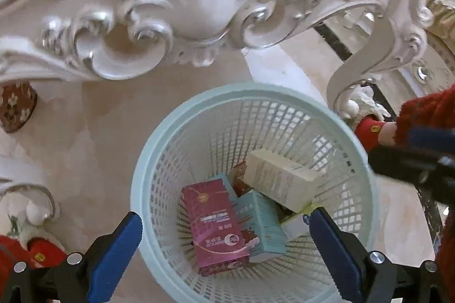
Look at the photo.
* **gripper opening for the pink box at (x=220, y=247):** 6 centimetres
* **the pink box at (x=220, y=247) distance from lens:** 23 centimetres
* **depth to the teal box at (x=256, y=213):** 26 centimetres
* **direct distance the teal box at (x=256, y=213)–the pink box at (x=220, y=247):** 6 centimetres
